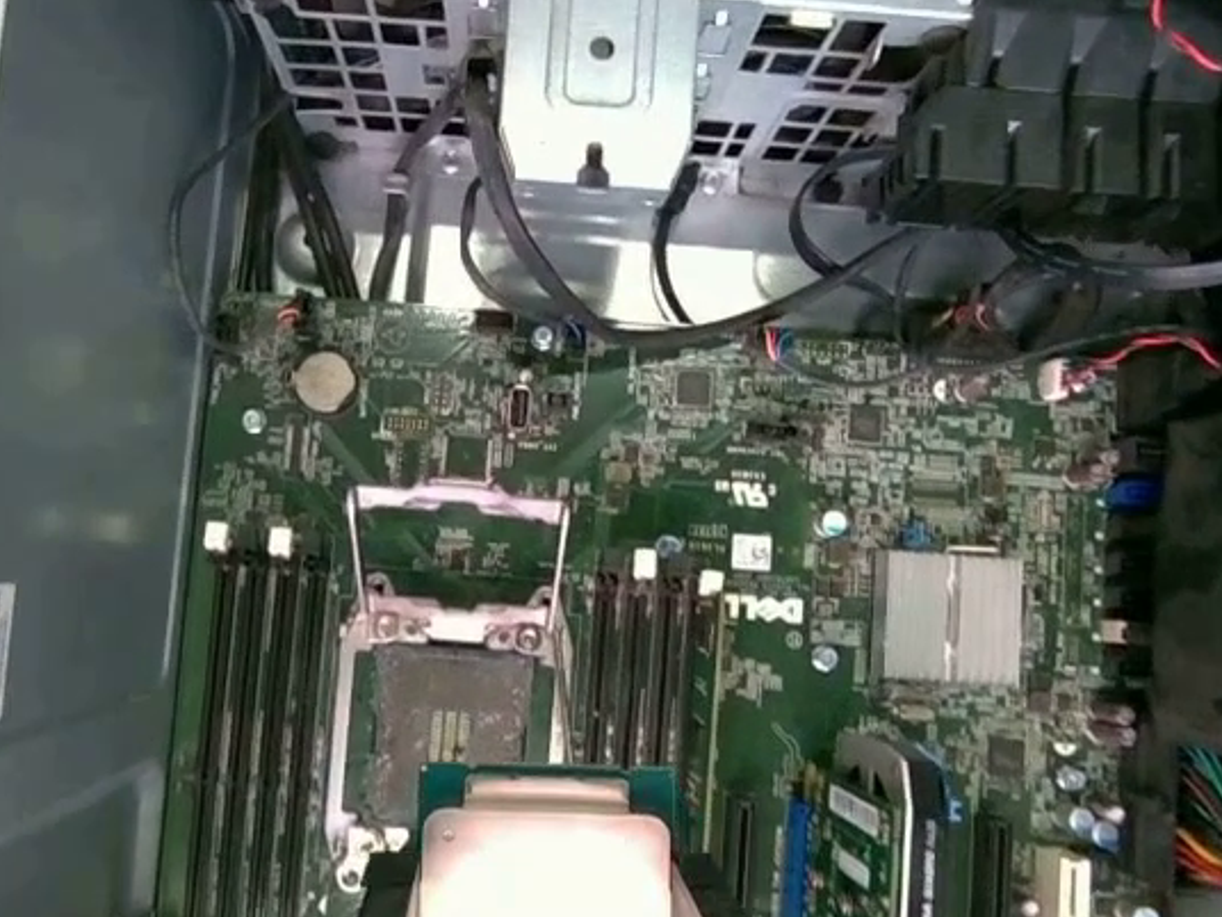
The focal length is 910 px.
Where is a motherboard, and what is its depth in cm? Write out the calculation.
Position in the image: (493, 539)
Opposite edges: (183, 632), (1096, 689)
Apparent size = √((1096 − 183)² + (689 − 632)²) = 915 px
Physical size ≈ 30.0 cm
Distance from the camera = focal length × physical size / apparent size = 910 × 30.0 / 915 = 29.8 cm
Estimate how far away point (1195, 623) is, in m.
0.255
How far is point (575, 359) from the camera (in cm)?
30.4
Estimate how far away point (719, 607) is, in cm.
27.9
